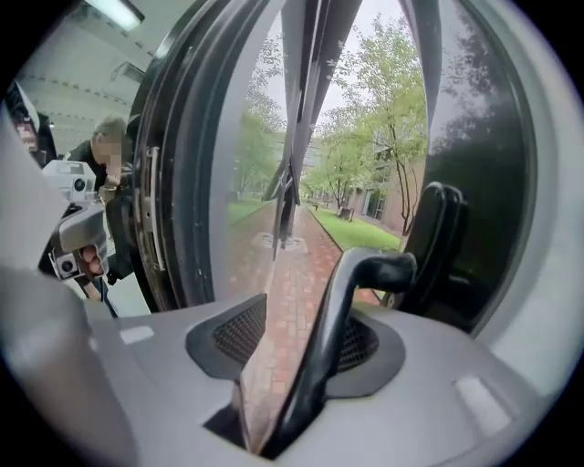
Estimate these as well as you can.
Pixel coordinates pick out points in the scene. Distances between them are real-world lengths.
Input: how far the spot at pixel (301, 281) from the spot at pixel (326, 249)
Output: 151.4 cm
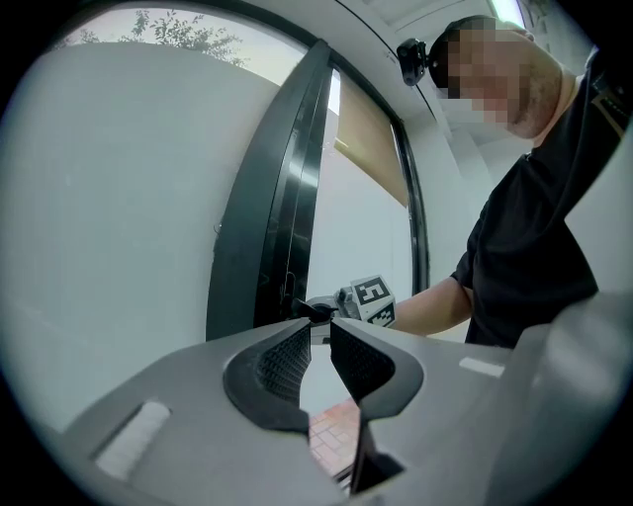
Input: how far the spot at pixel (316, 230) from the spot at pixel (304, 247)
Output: 10.8 cm
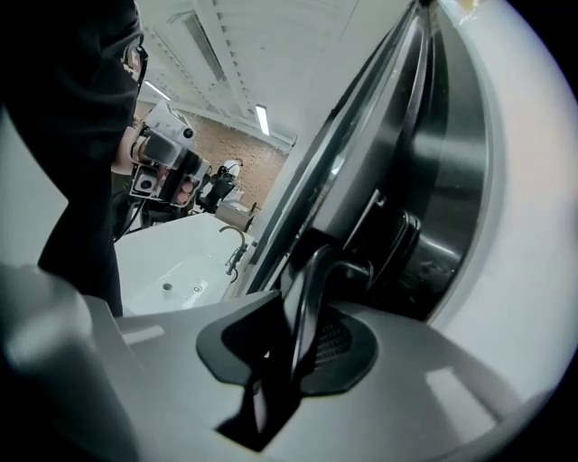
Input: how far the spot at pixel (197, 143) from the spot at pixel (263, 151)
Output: 156.8 cm
